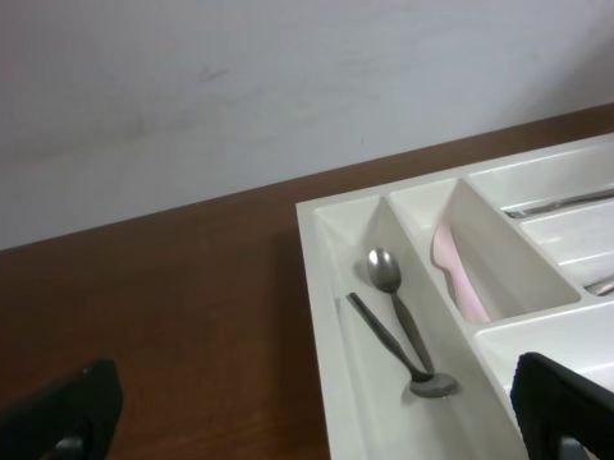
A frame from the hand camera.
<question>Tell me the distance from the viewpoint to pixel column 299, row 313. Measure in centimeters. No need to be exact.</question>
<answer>That's 37 cm.</answer>
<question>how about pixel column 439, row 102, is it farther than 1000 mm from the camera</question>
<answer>no</answer>
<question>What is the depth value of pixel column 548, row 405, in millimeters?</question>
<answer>Roughly 80 mm from the viewpoint.</answer>
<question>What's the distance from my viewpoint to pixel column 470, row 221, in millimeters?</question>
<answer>I'd say 402 mm.</answer>
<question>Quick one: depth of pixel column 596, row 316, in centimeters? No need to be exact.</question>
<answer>The depth is 25 cm.</answer>
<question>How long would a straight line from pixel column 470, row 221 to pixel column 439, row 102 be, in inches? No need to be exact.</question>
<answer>Somewhere around 11 in.</answer>
